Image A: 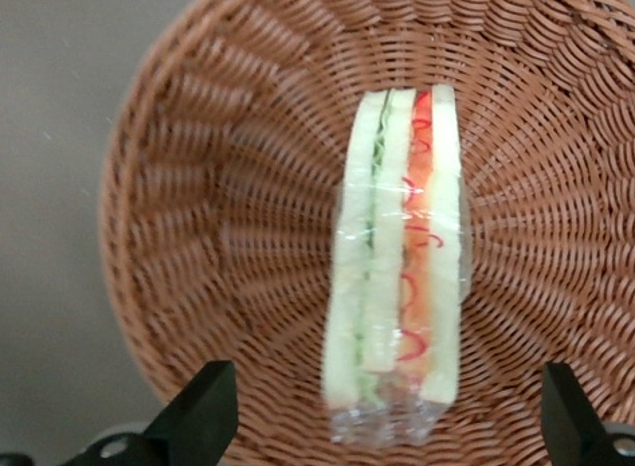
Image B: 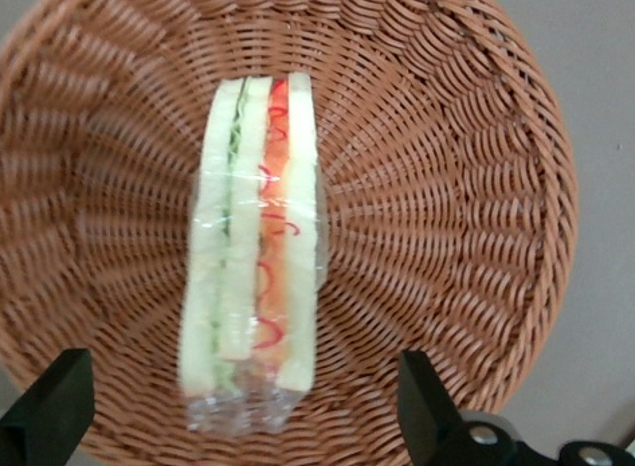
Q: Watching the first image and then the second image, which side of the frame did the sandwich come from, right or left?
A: right
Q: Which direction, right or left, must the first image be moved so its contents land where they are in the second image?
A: left
